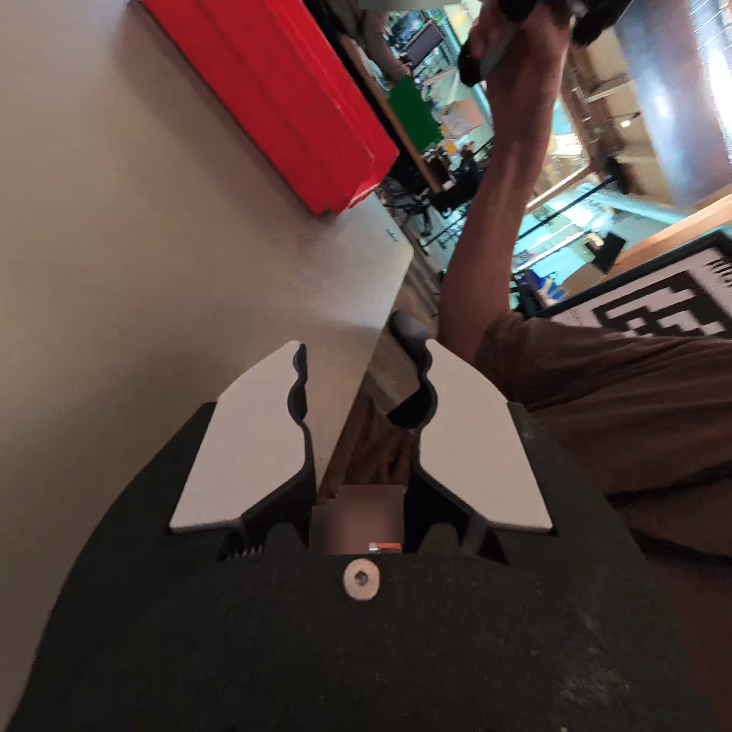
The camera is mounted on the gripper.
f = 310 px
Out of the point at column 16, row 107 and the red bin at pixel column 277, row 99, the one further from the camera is the red bin at pixel column 277, row 99.
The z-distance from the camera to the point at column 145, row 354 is 167 millimeters.
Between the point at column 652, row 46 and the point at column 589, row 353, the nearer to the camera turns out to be the point at column 589, row 353.
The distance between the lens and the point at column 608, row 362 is 348 millimeters.
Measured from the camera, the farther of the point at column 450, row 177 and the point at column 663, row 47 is the point at column 663, row 47.
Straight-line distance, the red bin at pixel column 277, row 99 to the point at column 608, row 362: 462 millimeters.
